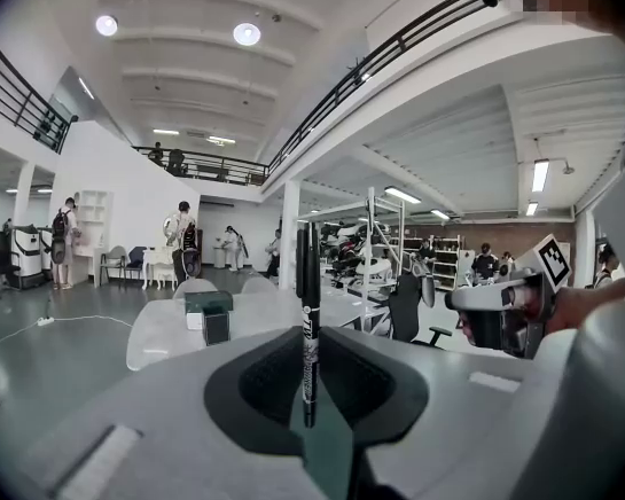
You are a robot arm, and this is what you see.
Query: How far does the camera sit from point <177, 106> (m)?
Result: 4.39 m
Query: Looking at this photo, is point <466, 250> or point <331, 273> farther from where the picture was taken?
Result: Point <466, 250>
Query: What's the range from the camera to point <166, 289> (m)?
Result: 2.90 m
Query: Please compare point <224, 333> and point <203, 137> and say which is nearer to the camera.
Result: Point <224, 333>
